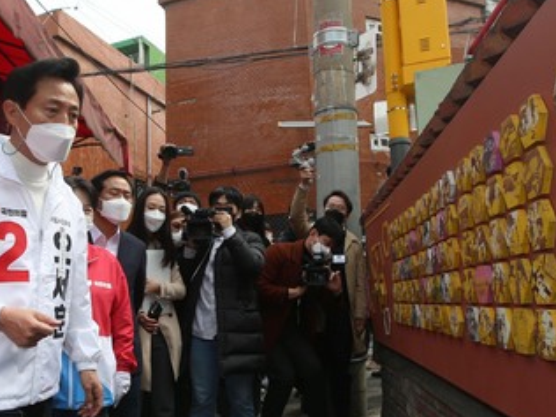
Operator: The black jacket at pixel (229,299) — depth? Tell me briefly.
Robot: Roughly 12.3 ft from the viewpoint.
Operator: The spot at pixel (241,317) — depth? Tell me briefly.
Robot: Roughly 12.2 ft from the viewpoint.
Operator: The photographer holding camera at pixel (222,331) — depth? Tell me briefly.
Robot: Roughly 12.2 ft from the viewpoint.
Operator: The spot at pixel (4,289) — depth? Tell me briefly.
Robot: Roughly 6.9 ft from the viewpoint.
